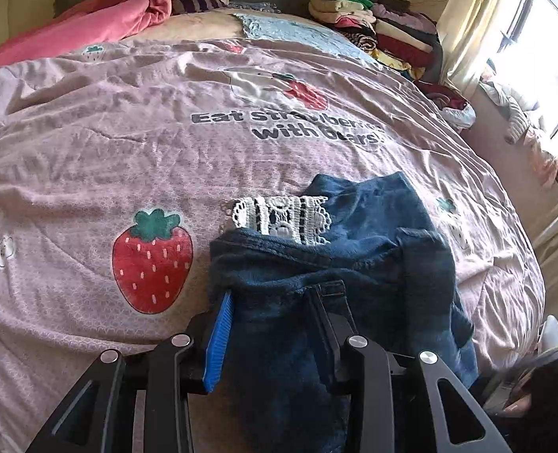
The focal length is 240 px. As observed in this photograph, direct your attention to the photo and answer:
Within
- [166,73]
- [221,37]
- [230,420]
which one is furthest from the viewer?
[221,37]

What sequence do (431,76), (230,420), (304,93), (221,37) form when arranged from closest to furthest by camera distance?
(230,420), (304,93), (221,37), (431,76)

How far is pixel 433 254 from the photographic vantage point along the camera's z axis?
0.119 meters

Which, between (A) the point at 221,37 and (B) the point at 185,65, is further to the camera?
(A) the point at 221,37

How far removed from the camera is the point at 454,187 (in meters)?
0.281

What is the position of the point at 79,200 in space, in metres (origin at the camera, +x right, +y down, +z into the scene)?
(-0.154, -0.022, 0.141)

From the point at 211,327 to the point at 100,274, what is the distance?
9.6 cm

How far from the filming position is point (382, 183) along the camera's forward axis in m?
0.187

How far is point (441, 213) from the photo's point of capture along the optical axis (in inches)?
9.18

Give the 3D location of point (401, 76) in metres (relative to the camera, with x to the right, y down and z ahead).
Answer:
(0.356, -0.433, 0.540)

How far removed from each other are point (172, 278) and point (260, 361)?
73 millimetres

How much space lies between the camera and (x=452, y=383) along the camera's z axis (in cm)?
4.8

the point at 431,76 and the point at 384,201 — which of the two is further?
the point at 431,76

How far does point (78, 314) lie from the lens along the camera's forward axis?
0.100 metres

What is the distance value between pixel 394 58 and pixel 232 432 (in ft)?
6.280

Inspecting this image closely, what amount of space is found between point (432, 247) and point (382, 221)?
5.2cm

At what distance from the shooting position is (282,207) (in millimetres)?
140

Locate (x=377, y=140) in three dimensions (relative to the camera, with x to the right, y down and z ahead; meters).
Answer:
(0.132, -0.115, 0.293)

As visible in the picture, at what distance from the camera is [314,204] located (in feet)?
0.492

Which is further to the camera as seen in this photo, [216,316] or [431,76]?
[431,76]

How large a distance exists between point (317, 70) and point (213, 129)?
28.9 cm

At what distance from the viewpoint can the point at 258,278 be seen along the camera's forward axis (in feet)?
0.356
